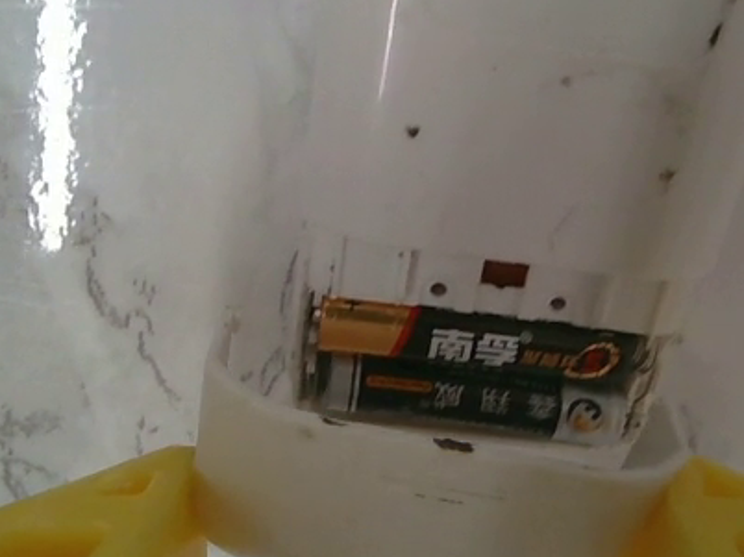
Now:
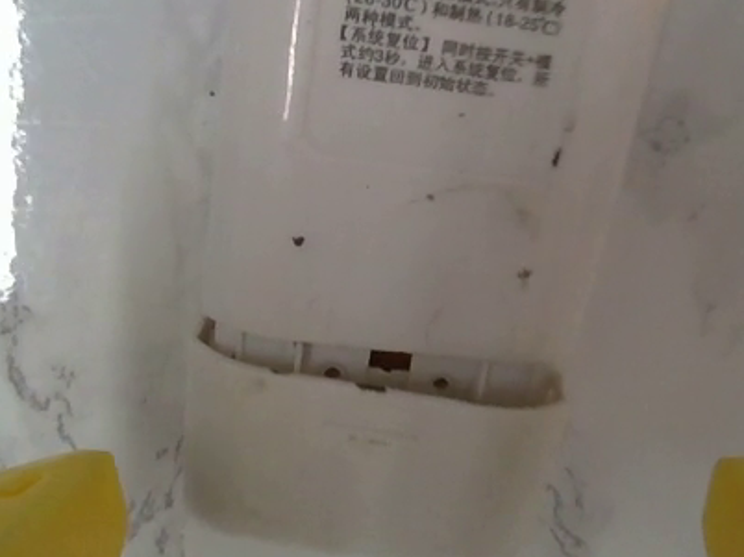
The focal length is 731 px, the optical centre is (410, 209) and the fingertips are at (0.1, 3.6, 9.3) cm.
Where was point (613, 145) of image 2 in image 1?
out of view
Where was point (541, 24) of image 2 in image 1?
out of view
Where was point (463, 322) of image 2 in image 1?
[591, 231]
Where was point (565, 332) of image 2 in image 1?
[705, 244]
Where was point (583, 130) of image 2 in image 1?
out of view
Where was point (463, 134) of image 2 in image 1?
[608, 5]
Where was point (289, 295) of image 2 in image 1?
[398, 194]
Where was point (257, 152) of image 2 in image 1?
[367, 25]
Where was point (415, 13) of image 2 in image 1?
out of view
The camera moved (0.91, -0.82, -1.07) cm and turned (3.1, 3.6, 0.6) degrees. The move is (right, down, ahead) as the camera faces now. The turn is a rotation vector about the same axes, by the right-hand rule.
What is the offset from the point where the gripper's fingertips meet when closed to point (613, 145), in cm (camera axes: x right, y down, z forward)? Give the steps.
Match in image 1: out of view, so can't triangulate
Estimated depth ≈ 9.2 cm
Right of the camera = (x - centre x) * depth / focal length = (613 - 410) * 9.2 / 731 = 2.6 cm
Down from the camera = (y - centre y) * depth / focal length = (145 - 209) * 9.2 / 731 = -0.8 cm
From the fingertips = (right, down, depth) - fingertips = (2.6, -0.8, 9.2) - (0.1, 3.6, 9.3) = (2.5, -4.4, -0.1) cm
Between the fingers? no
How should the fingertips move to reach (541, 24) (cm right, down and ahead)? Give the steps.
Match in image 1: out of view, so can't triangulate
Estimated depth ≈ 8.5 cm
Right of the camera = (x - centre x) * depth / focal length = (541 - 410) * 8.5 / 731 = 1.5 cm
Down from the camera = (y - centre y) * depth / focal length = (24 - 209) * 8.5 / 731 = -2.2 cm
From the fingertips = (right, down, depth) - fingertips = (1.5, -2.2, 8.5) - (0.1, 3.6, 9.3) = (1.4, -5.8, -0.8) cm
Between the fingers? no
